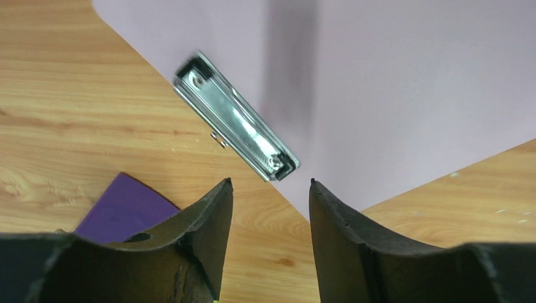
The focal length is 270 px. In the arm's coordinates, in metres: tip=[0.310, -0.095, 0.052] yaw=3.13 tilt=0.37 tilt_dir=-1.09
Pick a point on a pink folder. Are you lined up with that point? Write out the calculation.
Pink folder: at (384, 84)
Where the gripper would land: (282, 147)
Error right in the image ≈ 0.056 m
Error up in the image ≈ 0.047 m
Image right, in the arm's axes = (cos(yaw), sin(yaw)) = (cos(3.13), sin(3.13)) = (-1.000, 0.012)
Image up, in the arm's axes = (-sin(yaw), cos(yaw)) = (-0.012, -1.000)
Move = error right × image right + error up × image up = 0.056 × (-1.000, 0.012) + 0.047 × (-0.012, -1.000) = (-0.057, -0.046) m
Goal = tip + move = (0.310, -0.095) + (-0.057, -0.046) = (0.253, -0.141) m
Distance to move = √((-0.057)² + (-0.046)²) = 0.073 m
Lined up (within 0.02 m)? 0.073 ≥ 0.02, so no
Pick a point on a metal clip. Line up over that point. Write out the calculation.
Metal clip: at (203, 88)
Where the gripper would land: (282, 147)
Error right in the image ≈ -0.051 m
Error up in the image ≈ 0.037 m
Image right, in the arm's axes = (cos(yaw), sin(yaw)) = (cos(3.13), sin(3.13)) = (-1.000, 0.012)
Image up, in the arm's axes = (-sin(yaw), cos(yaw)) = (-0.012, -1.000)
Move = error right × image right + error up × image up = -0.051 × (-1.000, 0.012) + 0.037 × (-0.012, -1.000) = (0.051, -0.038) m
Goal = tip + move = (0.310, -0.095) + (0.051, -0.038) = (0.361, -0.133) m
Distance to move = √(0.051² + (-0.038)²) = 0.064 m
Lined up to begin with (within 0.02 m)? 0.064 ≥ 0.02, so no
